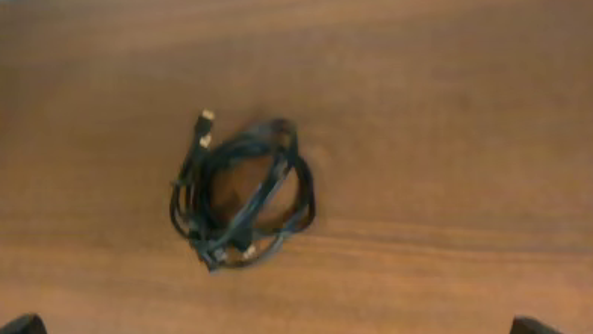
Report the point-to-point distance between the surface at (177, 124) and the surface at (174, 324). (Unit: millimetres) Tell me briefly.
Answer:
The estimated distance from the surface at (174, 324) to the surface at (177, 124) is 231 millimetres.
What's the distance from my viewpoint to the surface at (93, 64)? (Unit: millimetres) Tell me briefly.
Answer:
Seen from the camera, the surface at (93, 64) lies at a depth of 675 millimetres.
Camera distance of the surface at (260, 70)? (Unit: millimetres) Tell me briefly.
Answer:
From where the picture was taken, the surface at (260, 70) is about 578 millimetres away.
